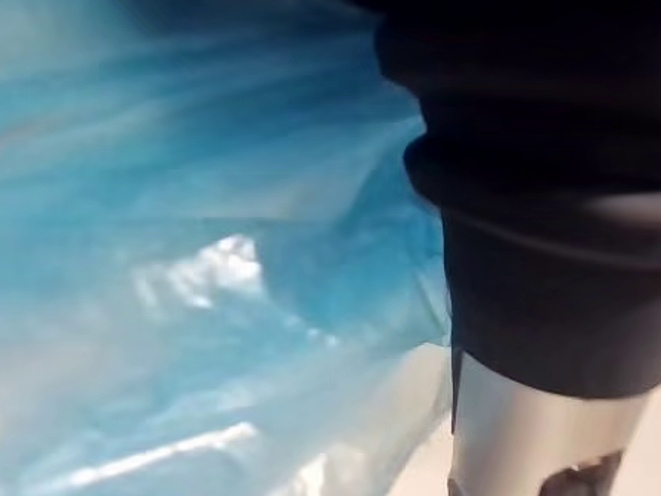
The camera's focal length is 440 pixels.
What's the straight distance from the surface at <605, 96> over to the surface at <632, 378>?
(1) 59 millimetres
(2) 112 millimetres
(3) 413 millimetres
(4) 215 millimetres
1

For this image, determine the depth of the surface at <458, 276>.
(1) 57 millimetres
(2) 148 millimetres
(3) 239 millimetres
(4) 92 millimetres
4

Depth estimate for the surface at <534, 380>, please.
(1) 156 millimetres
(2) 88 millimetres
2

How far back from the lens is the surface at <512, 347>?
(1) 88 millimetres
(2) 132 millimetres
1

